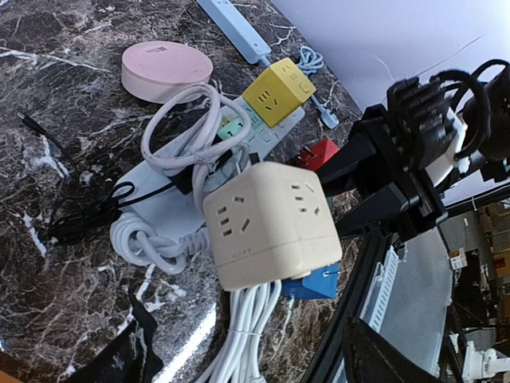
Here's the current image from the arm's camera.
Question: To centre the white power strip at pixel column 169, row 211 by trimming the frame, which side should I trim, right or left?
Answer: right

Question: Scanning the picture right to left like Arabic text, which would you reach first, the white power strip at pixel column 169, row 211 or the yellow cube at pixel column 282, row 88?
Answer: the yellow cube

